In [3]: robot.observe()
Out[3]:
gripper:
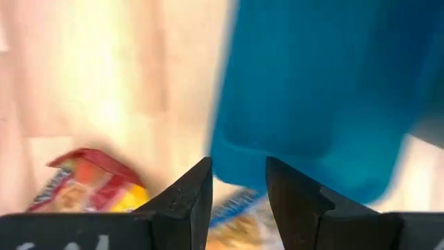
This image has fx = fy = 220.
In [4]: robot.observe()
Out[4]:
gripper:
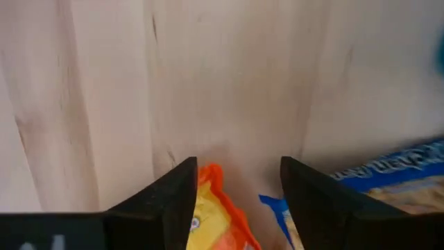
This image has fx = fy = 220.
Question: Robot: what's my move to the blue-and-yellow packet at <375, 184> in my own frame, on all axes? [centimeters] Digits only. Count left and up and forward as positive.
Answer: [-7, -1, +0]

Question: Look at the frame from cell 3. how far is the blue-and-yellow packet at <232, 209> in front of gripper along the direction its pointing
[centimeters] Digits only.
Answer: 8

